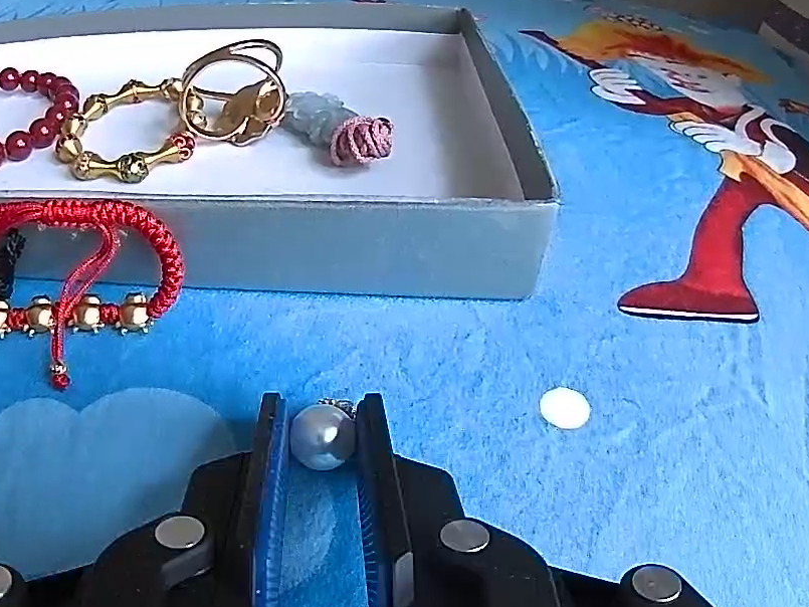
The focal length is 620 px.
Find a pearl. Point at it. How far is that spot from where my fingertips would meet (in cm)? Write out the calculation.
Where the fingertips would meet: pixel (326, 435), depth ~ 12.9 cm
Pearl: pixel (319, 436), depth ~ 12.3 cm
Ahead = object depth - fingertip depth = 12.3 - 12.9 = -0.6 cm
Right of the fingertips ~ -0.2 cm
Down from the fingertips ~ -0.2 cm
Total distance = sqrt(ahead**2 + right**2 + down**2) = sqrt((-0.6)**2 + (-0.2)**2 + (-0.2)**2) = 0.7 cm
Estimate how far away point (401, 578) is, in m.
0.07
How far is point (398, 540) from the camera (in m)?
0.07
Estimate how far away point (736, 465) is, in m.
0.12
